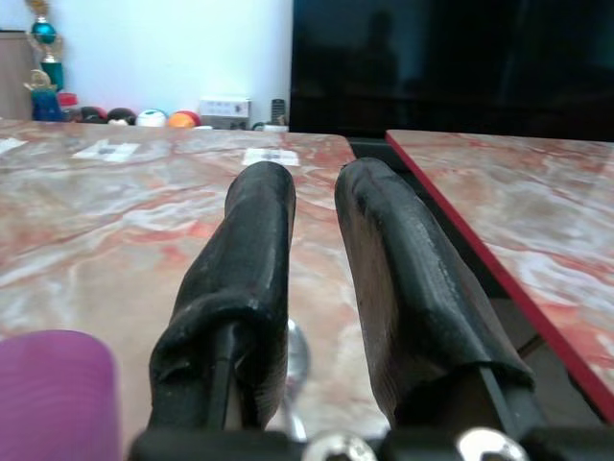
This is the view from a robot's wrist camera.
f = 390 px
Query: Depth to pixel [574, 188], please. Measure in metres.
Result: 0.636 m
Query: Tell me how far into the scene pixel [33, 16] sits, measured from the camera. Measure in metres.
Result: 1.224 m
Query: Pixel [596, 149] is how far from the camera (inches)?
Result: 35.6 in
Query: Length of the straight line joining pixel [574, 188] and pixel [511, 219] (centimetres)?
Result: 22.8 cm
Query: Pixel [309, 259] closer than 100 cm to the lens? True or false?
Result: true
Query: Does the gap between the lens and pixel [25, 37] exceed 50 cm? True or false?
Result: true
